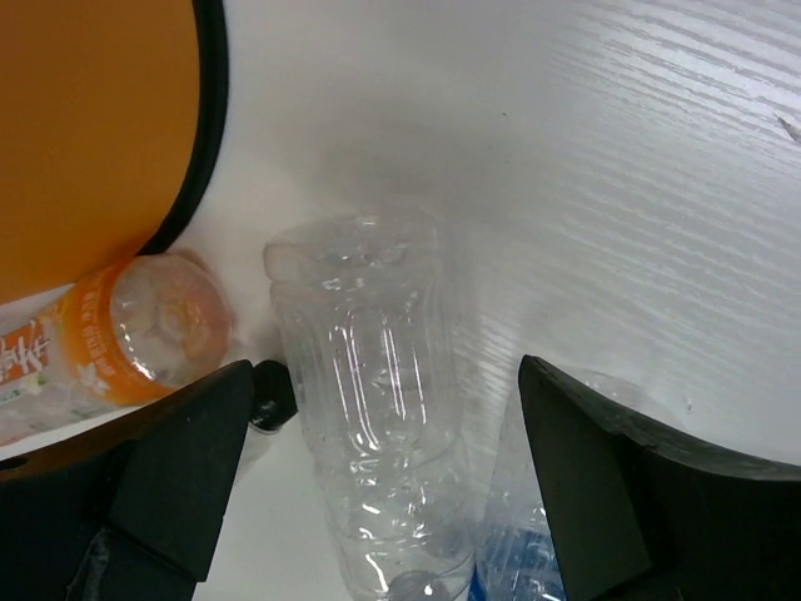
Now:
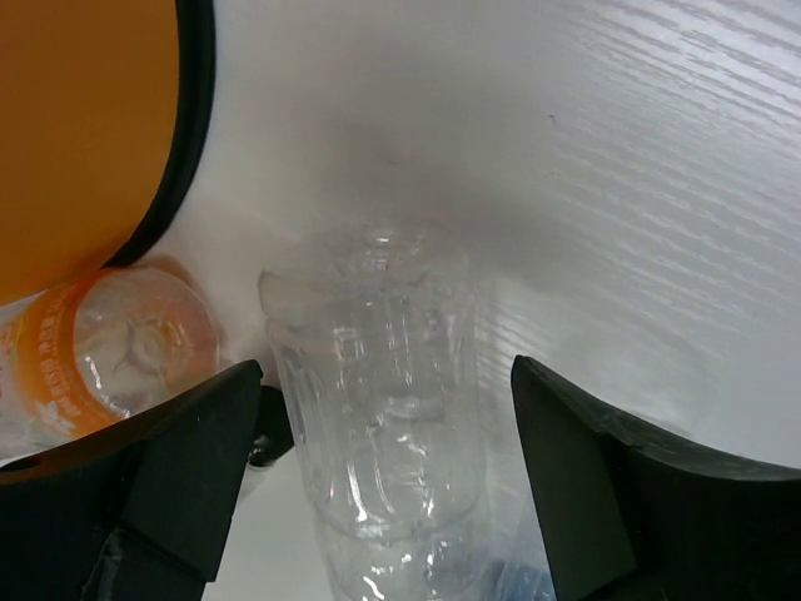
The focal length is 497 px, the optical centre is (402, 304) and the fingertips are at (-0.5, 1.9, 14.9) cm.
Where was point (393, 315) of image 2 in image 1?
[376, 285]
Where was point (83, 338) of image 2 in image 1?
[118, 310]
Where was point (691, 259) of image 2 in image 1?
[629, 230]
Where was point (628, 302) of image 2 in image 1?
[579, 270]
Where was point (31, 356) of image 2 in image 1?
[75, 325]
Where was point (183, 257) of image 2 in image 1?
[201, 249]
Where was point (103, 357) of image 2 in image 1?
[134, 326]
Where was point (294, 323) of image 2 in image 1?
[294, 288]
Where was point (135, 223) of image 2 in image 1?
[161, 218]
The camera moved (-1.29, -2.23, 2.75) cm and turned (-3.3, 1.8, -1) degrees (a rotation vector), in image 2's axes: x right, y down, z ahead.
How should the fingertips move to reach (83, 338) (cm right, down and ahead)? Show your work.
Match in image 1: (118, 310)
Lens distortion: small
Without the rotation = (118, 310) rotated by (3.3, -1.8, 1) degrees = (97, 276)
Disparity in y = 276 − 338 = -62 px
Pixels from centre = 276 − 304 = -28 px
Depth = (focal length × move down − pixels from centre × move ahead) / disparity = (497 × (-2.23) − (-28) × 2.75) / (-62) = (-1108.31 − (-77)) / (-62) = -1031.31 / (-62) = 16.6 cm
Right of the camera ≈ -10.8 cm
Down from the camera ≈ 1.2 cm
From the fingertips = (right, down, depth) − fingertips = (-10.8, 1.2, 16.6) − (-0.5, 1.9, 14.9) = (-10.3, -0.7, 1.7) cm
Between the fingers? no
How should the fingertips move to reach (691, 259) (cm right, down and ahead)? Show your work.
Match in image 1: (629, 230)
Lens distortion: small
Without the rotation = (629, 230) rotated by (3.3, -1.8, 1) degrees = (614, 206)
Disparity in x = 614 − 691 = -77 px
Pixels from centre = 614 − 402 = 212 px
Depth = (focal length × move right − pixels from centre × move ahead) / disparity = (497 × (-1.29) − 212 × 2.75) / (-77) = (-641.13 − 583) / (-77) = -1224.13 / (-77) = 15.9 cm
Right of the camera = (x − centre x) × depth / focal length = (691 − 402) × 15.9 / 497 = 9.2 cm
Down from the camera = (y − centre y) × depth / focal length = (259 − 304) × 15.9 / 497 = -1.4 cm
From the fingertips = (right, down, depth) − fingertips = (9.2, -1.4, 15.9) − (-0.5, 1.9, 14.9) = (9.7, -3.3, 1.0) cm
Between the fingers? no
